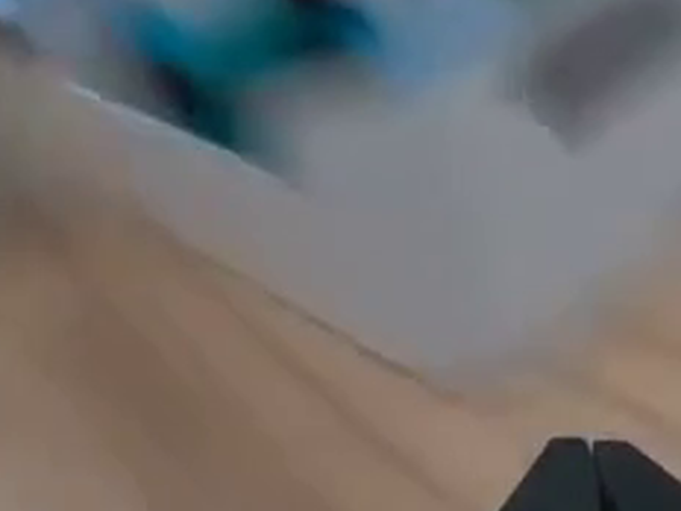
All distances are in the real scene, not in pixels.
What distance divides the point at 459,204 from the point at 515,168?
1.5 cm

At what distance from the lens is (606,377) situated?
0.672 feet

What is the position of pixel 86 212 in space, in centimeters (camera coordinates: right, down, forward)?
(-9.1, -1.5, 37.8)

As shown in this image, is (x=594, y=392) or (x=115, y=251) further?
(x=115, y=251)

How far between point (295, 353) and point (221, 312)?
38mm

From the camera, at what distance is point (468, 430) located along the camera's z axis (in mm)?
208

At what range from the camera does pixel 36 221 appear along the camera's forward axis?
0.387 meters

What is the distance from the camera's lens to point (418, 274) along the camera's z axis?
0.201 metres

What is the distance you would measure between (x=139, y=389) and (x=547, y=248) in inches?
4.85

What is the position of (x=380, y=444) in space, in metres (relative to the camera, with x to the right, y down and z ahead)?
(0.009, 0.043, 0.215)

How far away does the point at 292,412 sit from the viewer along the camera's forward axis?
0.776ft

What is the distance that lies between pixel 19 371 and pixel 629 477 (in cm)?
24.7

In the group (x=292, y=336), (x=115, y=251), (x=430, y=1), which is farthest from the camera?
(x=115, y=251)

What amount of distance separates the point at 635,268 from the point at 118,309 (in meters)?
0.162

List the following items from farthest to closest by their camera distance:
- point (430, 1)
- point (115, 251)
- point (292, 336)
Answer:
1. point (115, 251)
2. point (292, 336)
3. point (430, 1)

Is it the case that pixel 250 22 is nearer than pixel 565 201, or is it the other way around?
pixel 250 22

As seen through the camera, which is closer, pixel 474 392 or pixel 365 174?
pixel 365 174

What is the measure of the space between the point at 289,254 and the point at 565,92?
80 mm

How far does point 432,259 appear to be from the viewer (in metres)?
0.196

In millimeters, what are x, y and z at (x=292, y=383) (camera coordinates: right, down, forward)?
(-11, 33, 246)

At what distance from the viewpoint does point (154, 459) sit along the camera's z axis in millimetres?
242

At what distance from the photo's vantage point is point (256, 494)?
0.218 m

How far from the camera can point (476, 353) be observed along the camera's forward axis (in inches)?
8.43
